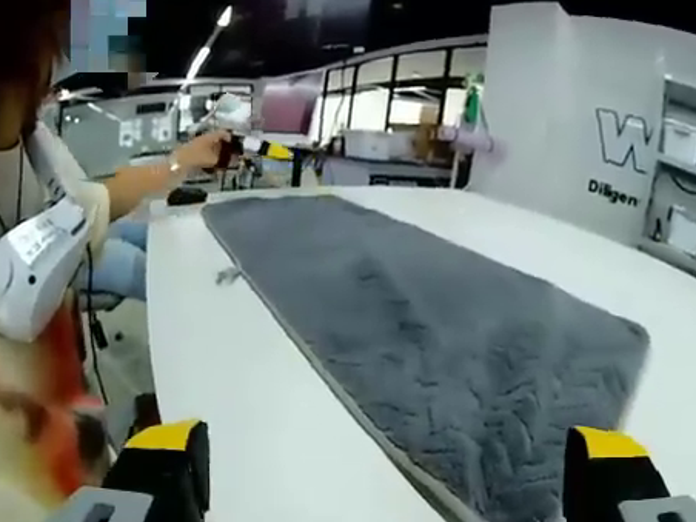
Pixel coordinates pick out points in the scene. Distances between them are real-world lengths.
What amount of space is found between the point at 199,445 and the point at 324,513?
0.068m

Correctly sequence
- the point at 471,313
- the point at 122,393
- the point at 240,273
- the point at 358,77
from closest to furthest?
1. the point at 471,313
2. the point at 240,273
3. the point at 122,393
4. the point at 358,77

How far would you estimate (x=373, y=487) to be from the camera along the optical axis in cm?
12.7

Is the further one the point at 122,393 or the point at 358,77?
the point at 358,77

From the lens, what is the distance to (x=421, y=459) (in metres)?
0.137

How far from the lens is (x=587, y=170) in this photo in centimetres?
208.6

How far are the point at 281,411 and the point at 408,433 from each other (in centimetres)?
7.4

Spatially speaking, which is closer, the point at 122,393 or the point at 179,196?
the point at 179,196

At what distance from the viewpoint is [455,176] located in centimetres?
268.1

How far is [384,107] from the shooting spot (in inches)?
183.21

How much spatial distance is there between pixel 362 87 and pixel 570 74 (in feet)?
12.005

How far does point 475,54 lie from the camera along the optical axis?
3232 mm

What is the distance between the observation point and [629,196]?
1819 millimetres

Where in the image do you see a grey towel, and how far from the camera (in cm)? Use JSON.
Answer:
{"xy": [439, 336], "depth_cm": 24.5}

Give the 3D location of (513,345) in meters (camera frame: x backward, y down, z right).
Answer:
(-0.231, 0.067, 0.132)

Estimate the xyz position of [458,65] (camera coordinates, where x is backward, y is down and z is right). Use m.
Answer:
(-3.466, -2.540, 1.332)

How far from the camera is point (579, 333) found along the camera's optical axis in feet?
0.809

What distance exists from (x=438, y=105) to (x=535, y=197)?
2.098 meters
